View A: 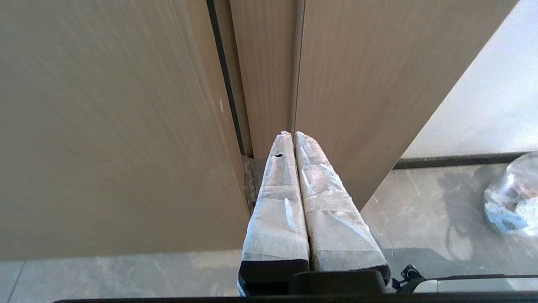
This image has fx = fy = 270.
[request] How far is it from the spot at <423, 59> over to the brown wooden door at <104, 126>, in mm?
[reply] 304 millimetres
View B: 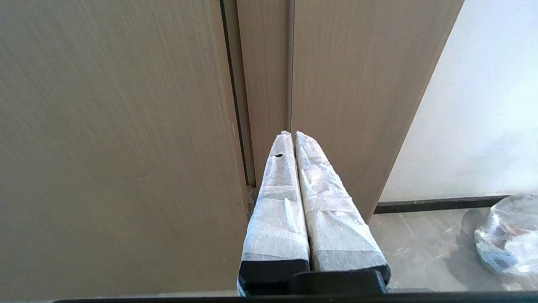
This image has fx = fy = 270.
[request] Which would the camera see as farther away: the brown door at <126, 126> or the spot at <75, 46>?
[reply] the brown door at <126, 126>
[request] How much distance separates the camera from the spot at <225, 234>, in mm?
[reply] 493 millimetres
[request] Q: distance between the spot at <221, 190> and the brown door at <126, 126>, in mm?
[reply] 154 millimetres
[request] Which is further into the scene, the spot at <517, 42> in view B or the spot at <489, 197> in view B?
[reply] the spot at <489, 197> in view B
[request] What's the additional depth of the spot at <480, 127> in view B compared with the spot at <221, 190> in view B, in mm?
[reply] 234 millimetres
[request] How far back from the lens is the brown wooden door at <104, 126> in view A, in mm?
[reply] 245 millimetres
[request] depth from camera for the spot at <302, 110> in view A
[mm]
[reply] 323 millimetres
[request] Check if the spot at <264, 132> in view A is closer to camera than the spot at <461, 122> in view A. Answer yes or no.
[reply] yes
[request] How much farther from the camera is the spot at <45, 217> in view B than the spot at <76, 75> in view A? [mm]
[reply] 238 millimetres
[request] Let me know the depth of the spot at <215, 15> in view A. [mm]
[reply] 226 millimetres
